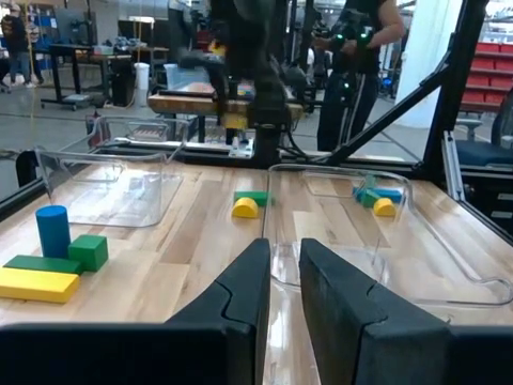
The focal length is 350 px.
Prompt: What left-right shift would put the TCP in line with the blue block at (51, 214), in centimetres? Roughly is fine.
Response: My estimate is 23 cm to the left.

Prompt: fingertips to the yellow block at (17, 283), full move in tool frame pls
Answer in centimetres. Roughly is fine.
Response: It's 24 cm to the left, 14 cm down and 18 cm forward.

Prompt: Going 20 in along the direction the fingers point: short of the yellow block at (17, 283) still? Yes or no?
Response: No

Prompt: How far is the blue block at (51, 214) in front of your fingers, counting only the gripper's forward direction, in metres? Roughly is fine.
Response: Still 0.24 m.

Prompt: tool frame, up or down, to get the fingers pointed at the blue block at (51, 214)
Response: In the gripper's frame, the vertical direction toward the blue block at (51, 214) is down.

